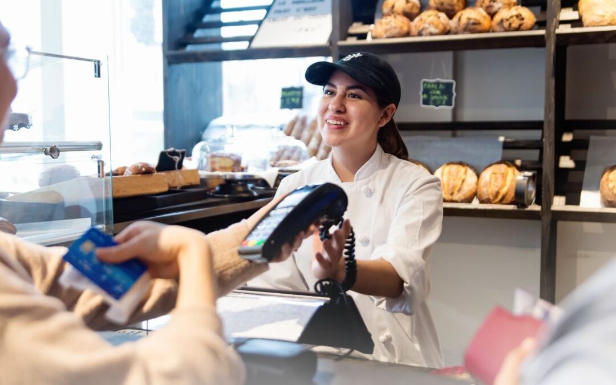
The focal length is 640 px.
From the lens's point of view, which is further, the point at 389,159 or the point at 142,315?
the point at 389,159

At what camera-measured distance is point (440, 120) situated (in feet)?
10.2

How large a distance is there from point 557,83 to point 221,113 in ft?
6.11

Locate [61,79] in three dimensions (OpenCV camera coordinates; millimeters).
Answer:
(-627, -287, 1629)

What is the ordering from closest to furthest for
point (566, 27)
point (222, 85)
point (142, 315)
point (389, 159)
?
1. point (142, 315)
2. point (389, 159)
3. point (566, 27)
4. point (222, 85)

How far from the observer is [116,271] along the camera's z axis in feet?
2.14

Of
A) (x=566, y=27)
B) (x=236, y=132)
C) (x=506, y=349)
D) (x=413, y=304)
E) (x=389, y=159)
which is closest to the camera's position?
(x=506, y=349)

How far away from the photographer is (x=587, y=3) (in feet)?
8.17

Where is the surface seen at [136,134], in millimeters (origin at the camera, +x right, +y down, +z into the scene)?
(-909, -309, 3402)

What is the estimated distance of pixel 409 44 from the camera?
2.74 meters

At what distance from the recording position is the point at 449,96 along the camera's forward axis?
293 cm

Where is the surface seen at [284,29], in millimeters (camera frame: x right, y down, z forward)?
(-113, -776, 3049)

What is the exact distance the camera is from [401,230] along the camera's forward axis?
5.37 ft

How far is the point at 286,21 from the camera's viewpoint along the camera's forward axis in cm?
309

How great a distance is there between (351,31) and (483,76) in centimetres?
67

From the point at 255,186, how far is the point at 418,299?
1.39m

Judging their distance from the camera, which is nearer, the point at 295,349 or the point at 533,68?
the point at 295,349

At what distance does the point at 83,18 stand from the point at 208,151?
93cm

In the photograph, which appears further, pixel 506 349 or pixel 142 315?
pixel 142 315

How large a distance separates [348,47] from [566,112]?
1022mm

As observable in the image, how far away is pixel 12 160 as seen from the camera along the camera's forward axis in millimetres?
1491

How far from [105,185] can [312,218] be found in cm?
106

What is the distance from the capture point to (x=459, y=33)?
266cm
